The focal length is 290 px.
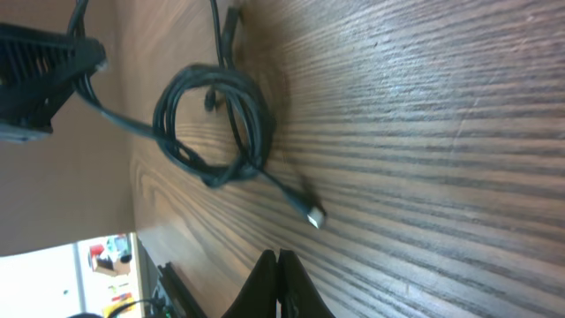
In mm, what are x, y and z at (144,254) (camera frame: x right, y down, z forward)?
(-875, 623, 1840)

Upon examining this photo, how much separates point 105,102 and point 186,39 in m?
0.574

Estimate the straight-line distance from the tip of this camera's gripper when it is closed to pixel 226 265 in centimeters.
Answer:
20.0

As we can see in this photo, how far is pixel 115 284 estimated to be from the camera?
6.366 feet

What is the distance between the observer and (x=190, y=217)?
1.173ft

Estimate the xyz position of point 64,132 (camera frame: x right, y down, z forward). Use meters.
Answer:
(-0.538, -0.066, 0.710)

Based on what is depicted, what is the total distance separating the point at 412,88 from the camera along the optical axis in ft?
0.347

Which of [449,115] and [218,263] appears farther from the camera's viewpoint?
[218,263]

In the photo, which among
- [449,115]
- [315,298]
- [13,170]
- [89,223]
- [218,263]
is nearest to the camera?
[315,298]

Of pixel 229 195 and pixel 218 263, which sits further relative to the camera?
pixel 218 263

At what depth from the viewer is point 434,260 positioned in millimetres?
105

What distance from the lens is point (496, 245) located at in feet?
0.290

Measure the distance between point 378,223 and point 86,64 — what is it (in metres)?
0.221

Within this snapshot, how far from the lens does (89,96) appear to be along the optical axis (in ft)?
0.705

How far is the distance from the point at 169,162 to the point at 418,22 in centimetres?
38.4

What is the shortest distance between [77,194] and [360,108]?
2.726ft

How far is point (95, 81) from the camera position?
2.418 ft

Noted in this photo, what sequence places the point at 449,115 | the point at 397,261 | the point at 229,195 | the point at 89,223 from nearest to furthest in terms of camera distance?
the point at 449,115
the point at 397,261
the point at 229,195
the point at 89,223

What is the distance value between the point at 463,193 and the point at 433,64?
0.149 feet

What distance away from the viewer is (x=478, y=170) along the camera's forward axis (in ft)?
0.297

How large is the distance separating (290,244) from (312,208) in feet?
0.120

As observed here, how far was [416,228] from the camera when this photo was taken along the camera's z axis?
110 millimetres

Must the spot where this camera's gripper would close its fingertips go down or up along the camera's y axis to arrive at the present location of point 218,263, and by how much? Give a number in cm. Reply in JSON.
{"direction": "down", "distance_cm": 7.2}

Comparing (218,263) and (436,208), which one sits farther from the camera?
(218,263)

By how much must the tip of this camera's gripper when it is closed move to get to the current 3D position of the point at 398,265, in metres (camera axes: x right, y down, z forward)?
(0.050, 0.010, 0.023)

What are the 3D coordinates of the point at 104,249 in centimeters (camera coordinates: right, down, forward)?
(-111.9, 58.2, 181.5)

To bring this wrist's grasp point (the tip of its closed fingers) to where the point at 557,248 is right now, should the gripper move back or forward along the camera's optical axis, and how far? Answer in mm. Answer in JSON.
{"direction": "back", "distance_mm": 18}
